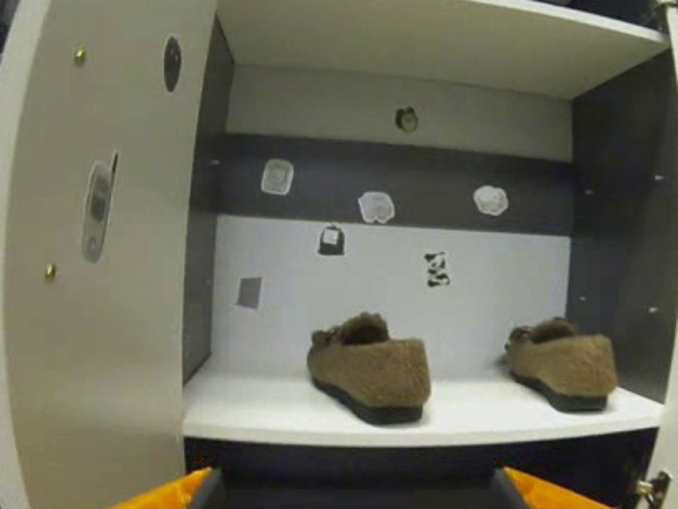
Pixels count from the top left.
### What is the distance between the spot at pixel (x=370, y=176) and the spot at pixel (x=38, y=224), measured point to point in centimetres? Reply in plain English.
~53.2 centimetres

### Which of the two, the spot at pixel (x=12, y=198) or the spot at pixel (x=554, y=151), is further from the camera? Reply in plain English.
The spot at pixel (x=554, y=151) is further.

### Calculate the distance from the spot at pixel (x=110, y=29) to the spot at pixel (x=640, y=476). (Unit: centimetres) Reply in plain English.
The distance is about 59.8 centimetres.

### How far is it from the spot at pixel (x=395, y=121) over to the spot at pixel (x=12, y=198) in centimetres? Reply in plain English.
It comes to 57.9 centimetres.

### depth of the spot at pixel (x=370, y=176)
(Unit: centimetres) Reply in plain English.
I'd say 67.4 centimetres.

